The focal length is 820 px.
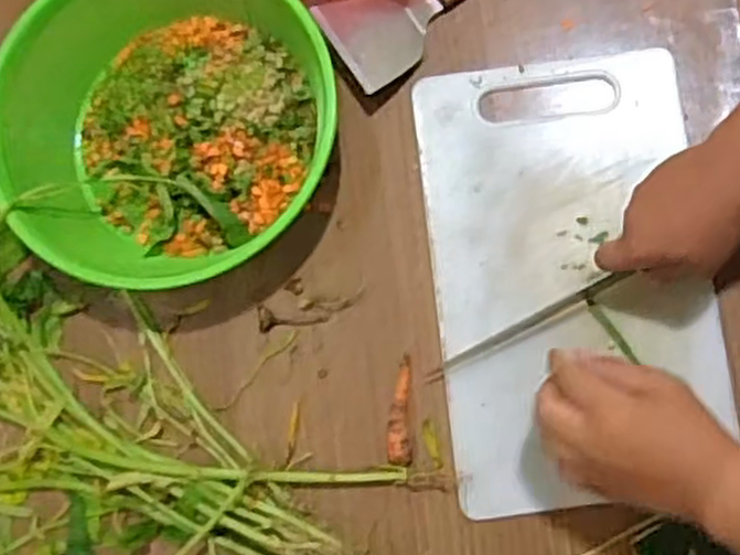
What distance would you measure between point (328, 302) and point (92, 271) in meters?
0.18

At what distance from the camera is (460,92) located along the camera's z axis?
693mm

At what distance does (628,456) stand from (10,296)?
50.7cm

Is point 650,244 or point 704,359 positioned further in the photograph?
point 704,359

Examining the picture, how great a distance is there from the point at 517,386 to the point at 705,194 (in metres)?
0.22

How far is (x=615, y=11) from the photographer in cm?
68.6

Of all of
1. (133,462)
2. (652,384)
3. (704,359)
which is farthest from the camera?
(133,462)

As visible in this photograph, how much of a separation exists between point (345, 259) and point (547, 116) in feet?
0.69

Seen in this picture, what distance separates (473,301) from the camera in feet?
2.22

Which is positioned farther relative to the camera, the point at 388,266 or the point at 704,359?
the point at 388,266

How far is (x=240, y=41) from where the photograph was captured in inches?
28.63

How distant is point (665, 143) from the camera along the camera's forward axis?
2.167 ft

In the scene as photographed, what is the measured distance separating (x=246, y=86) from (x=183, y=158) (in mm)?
78

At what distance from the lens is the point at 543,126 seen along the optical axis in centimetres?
68.2

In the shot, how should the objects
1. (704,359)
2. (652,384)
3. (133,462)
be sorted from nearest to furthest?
(652,384) < (704,359) < (133,462)

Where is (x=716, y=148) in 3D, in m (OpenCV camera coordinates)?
(0.239, -0.089, 0.527)

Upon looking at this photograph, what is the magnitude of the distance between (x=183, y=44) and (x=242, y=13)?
0.184 feet

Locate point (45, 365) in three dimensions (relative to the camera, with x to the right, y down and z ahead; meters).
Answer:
(-0.252, 0.069, 0.733)

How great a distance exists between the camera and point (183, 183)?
2.339ft

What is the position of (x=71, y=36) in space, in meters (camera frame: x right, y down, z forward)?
(-0.239, -0.201, 0.729)

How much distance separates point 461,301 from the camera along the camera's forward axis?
0.68 m

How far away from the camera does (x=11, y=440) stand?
0.72m

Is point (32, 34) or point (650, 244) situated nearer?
point (650, 244)
